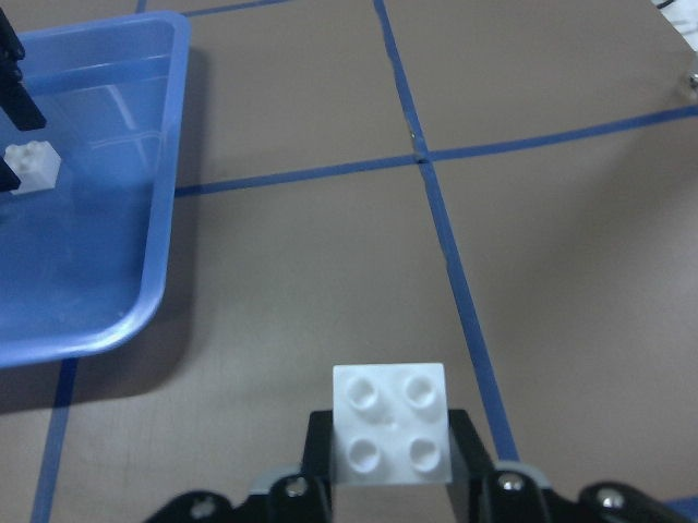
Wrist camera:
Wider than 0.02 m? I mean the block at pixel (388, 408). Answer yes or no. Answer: yes
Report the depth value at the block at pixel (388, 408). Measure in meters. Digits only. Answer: 0.140
